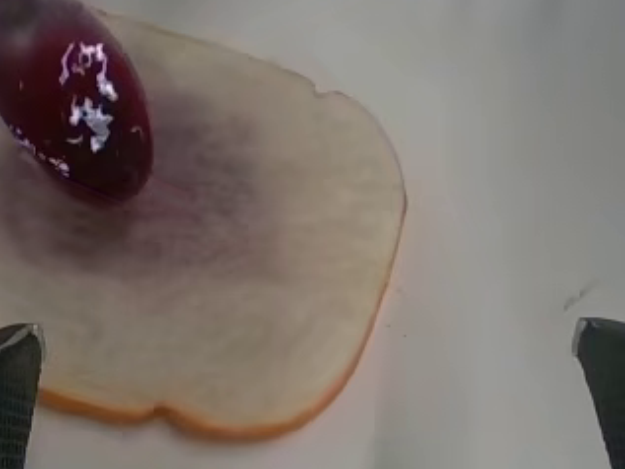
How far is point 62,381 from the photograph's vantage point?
0.151 m

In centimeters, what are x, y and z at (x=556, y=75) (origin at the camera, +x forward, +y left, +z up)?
(22.8, -6.8, 4.4)

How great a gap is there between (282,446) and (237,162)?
0.224 feet

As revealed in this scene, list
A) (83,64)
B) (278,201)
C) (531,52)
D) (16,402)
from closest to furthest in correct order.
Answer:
(16,402) < (83,64) < (278,201) < (531,52)

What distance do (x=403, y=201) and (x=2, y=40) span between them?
0.095m

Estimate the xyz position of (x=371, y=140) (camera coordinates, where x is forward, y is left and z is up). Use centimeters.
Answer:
(19.6, -1.4, 2.3)

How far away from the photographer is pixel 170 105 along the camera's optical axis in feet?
0.633

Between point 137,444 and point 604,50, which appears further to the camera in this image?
point 604,50

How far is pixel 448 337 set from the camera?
0.577 feet

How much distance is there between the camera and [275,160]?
0.188 m

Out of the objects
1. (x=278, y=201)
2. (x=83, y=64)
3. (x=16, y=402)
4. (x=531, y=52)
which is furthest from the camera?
(x=531, y=52)

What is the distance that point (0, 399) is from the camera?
0.082m

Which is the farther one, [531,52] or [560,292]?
[531,52]

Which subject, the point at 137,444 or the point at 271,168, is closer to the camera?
the point at 137,444

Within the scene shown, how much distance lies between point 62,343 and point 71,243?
0.024 m

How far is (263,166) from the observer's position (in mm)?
186

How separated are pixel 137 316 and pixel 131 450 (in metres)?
0.028

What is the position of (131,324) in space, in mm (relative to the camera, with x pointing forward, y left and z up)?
(159, 38, -19)

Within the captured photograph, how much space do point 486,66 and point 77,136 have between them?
12.5cm

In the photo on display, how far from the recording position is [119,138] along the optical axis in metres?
0.154

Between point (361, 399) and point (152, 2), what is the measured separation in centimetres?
13.0

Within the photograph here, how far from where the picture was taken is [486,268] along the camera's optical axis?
188 millimetres

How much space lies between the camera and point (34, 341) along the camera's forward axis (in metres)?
0.097
